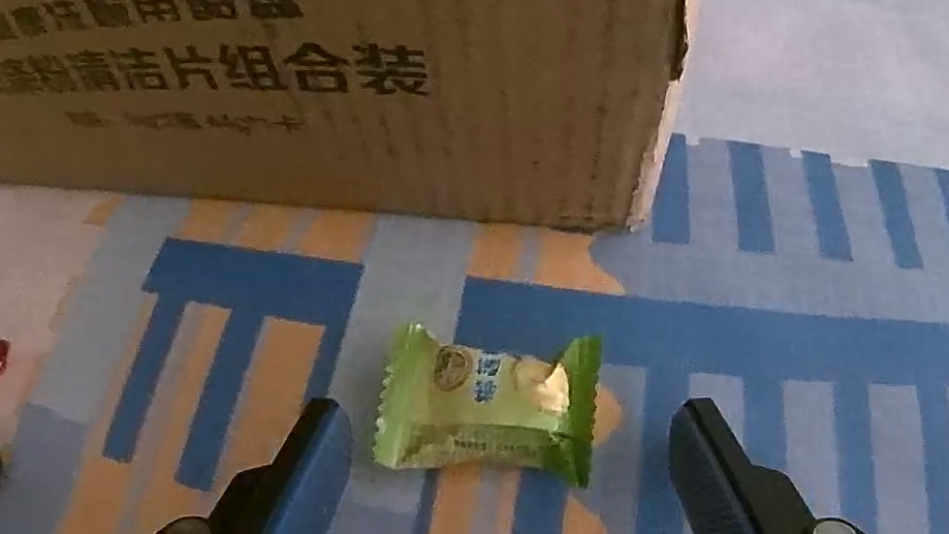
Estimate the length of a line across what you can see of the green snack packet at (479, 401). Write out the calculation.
Actual size ≈ 4.2 cm
Edge pixels: (382, 392), (594, 412)
Apparent size = sqrt((594 - 382)^2 + (412 - 392)^2) = 213 px
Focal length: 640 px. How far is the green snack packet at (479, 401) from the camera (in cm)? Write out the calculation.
Depth = focal length * actual size / apparent size = 640 * 4.2 / 213 = 12.6 cm
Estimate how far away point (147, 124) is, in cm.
13.5
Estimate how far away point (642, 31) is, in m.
0.098
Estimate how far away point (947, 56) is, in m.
0.198
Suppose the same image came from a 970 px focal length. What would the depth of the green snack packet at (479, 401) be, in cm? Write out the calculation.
Depth = focal length * actual size / apparent size = 970 * 4.2 / 213 = 19.1 cm
